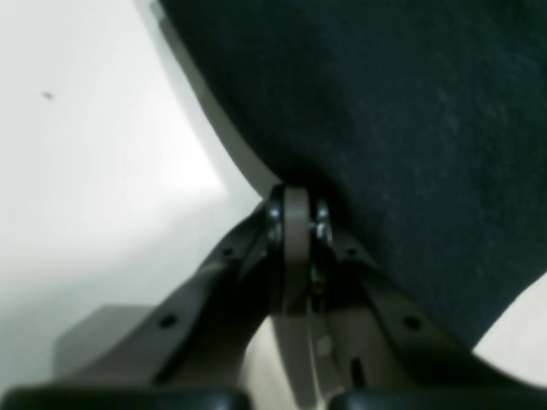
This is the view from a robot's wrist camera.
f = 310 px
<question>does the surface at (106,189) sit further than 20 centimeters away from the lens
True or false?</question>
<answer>false</answer>
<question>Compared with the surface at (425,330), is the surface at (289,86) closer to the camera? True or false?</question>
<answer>false</answer>
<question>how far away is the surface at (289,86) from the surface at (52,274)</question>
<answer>approx. 10.1 centimeters</answer>
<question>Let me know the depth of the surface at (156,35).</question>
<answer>approx. 10.6 centimeters</answer>
